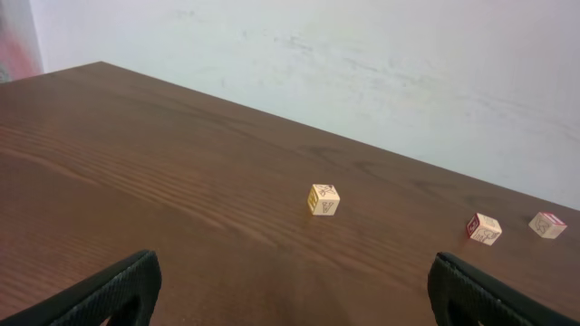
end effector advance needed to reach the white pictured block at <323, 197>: 24.8 cm
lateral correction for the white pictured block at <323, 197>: Right
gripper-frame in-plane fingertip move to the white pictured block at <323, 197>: Right by 3.9 cm, then down by 13.3 cm
